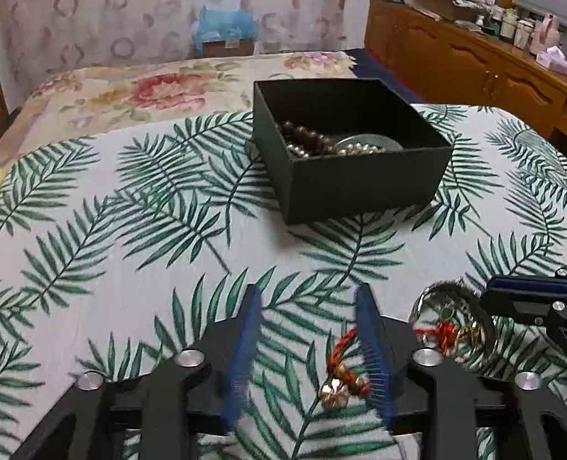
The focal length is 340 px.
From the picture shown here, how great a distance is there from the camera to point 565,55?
1.031m

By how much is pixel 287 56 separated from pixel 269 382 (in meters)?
1.405

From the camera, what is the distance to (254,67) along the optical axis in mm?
1210

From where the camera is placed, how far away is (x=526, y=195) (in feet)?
0.935

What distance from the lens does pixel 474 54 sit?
1.266 metres

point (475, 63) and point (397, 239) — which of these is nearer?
point (397, 239)

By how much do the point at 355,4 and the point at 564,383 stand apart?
2.380 meters

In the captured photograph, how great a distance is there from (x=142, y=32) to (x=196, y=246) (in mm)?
1990

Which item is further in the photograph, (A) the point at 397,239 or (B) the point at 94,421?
(A) the point at 397,239

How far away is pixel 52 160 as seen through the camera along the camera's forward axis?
0.927 ft

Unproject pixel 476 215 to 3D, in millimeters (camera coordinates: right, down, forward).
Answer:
(164, -10, 258)

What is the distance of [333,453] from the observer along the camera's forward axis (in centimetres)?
13.7

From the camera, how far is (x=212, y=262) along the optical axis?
0.704ft

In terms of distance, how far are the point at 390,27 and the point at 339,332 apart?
7.139 feet

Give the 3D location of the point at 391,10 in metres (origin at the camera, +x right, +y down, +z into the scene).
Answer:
(0.656, -1.375, 1.731)

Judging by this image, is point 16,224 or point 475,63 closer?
point 16,224

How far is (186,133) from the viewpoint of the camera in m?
0.315

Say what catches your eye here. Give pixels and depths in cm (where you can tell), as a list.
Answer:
- red cord bracelet (344, 358)
- flowered bedspread (133, 93): 102.8 cm
- black box (354, 159): 20.8 cm
- brown bead bracelet (304, 137)
